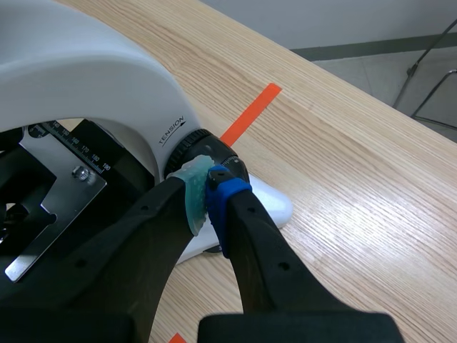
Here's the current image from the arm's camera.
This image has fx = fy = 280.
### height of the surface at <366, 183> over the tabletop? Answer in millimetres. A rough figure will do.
0

